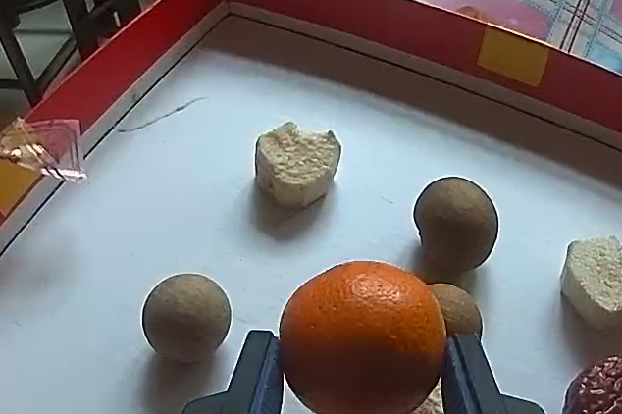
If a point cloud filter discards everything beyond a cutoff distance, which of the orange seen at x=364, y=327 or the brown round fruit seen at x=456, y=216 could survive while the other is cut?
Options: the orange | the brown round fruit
the orange
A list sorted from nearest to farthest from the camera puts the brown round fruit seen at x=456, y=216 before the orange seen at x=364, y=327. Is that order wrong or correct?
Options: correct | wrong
wrong
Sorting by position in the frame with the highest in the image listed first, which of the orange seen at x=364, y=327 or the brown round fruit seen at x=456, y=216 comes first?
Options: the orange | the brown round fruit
the brown round fruit
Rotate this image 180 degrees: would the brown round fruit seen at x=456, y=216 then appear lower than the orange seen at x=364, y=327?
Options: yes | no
yes
